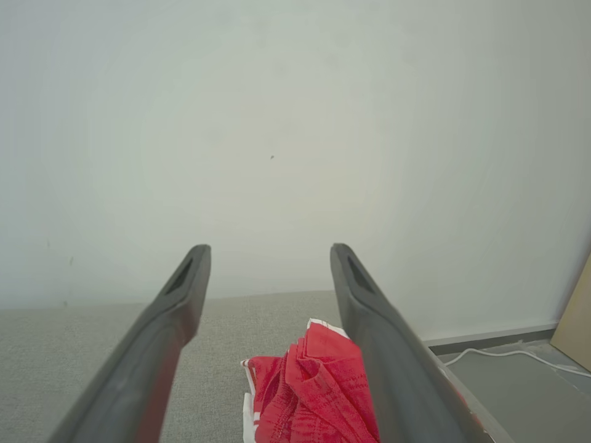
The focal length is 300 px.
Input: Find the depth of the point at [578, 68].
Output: 62.7 cm
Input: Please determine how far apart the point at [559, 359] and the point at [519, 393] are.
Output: 21.1 cm
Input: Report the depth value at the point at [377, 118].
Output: 56.5 cm
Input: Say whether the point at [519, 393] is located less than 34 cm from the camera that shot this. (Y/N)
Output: N
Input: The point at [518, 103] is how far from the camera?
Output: 62.0 cm
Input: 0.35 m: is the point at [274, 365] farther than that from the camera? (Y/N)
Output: N
